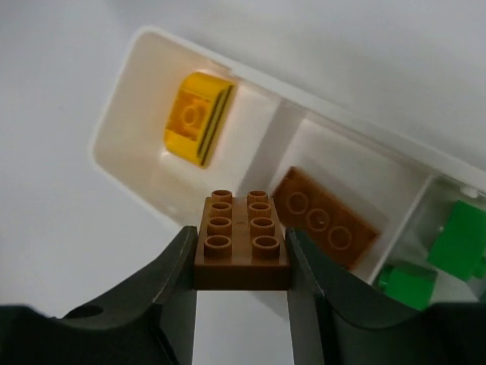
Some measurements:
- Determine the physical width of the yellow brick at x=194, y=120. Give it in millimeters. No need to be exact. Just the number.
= 36
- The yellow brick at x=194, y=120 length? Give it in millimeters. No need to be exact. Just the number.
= 61
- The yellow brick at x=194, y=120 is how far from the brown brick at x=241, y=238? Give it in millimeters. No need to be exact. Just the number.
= 144
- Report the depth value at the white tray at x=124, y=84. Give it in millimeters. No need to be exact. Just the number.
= 256
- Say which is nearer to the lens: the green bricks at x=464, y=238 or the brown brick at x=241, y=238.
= brown brick
